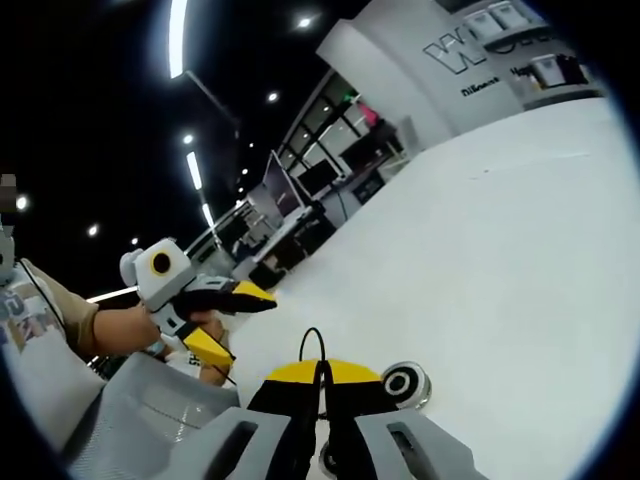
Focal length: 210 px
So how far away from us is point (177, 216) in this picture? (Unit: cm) 324.1
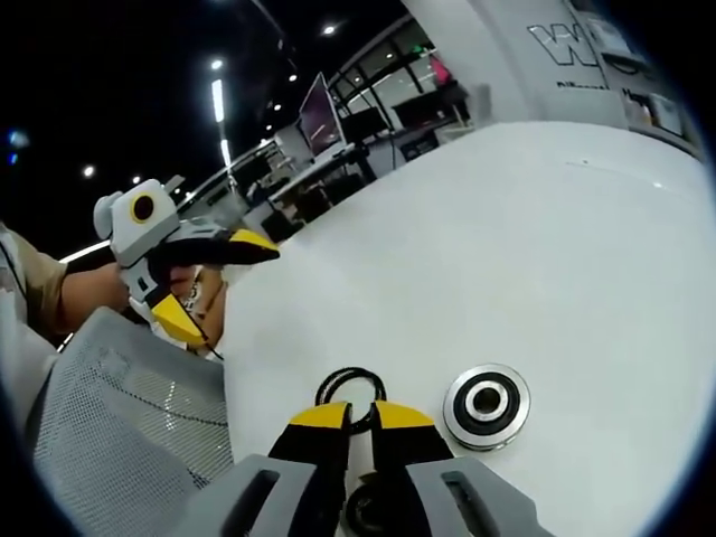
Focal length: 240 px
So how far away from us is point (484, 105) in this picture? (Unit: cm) 128.7
